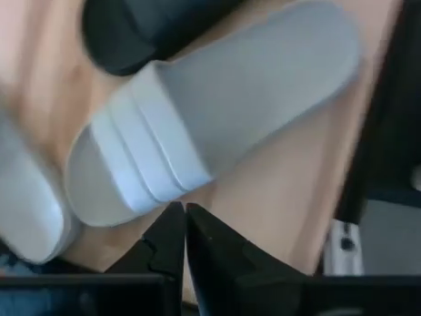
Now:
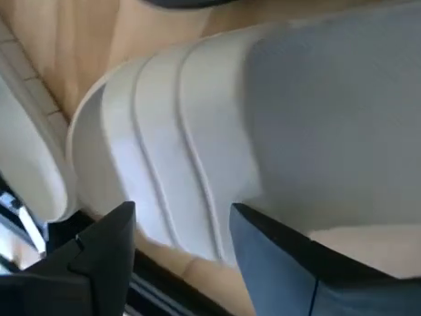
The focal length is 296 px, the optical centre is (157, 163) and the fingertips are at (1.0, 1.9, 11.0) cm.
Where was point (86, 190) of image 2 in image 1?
[84, 204]
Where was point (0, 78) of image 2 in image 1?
[18, 141]
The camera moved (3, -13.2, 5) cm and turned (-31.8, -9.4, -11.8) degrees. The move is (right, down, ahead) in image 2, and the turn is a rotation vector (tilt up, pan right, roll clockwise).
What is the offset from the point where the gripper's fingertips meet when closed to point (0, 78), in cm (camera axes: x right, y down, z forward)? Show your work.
In image 1: (18, 141)
Lens distortion: small
Without the rotation = (18, 141) rotated by (31.8, 9.4, 11.8) degrees = (75, -75)
Shift in y = -75 - 78 = -153 px
Pixels from centre = -75 - 163 = -238 px
Depth = (focal length * move down - pixels from centre * move ahead) / shift = (296 * (-13.2) - (-238) * 5) / (-153) = (-3907.2 - (-1190)) / (-153) = -2717.2 / (-153) = 17.8 cm
Right of the camera = (x - centre x) * depth / focal length = (0 - 157) * 17.8 / 296 = -9.4 cm
Down from the camera = (y - centre y) * depth / focal length = (78 - 163) * 17.8 / 296 = -5.1 cm
From the fingertips = (right, down, depth) - fingertips = (-9.4, -5.1, 17.8) - (1.0, 1.9, 11.0) = (-10.4, -7.0, 6.8) cm
Between the fingers? no
